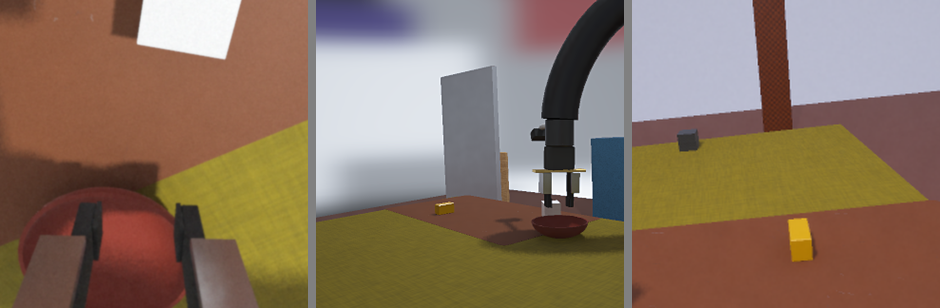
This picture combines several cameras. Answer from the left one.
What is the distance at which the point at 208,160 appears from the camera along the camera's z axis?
0.724 ft

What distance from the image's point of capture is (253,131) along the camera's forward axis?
0.211 m

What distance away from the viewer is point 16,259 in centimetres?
26.5

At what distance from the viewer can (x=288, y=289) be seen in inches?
10.80

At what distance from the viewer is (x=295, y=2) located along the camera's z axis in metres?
0.176

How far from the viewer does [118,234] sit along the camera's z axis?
0.806 ft

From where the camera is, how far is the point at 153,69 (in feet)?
0.634

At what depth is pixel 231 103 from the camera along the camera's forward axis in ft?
0.664

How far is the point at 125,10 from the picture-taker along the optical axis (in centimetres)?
17.9
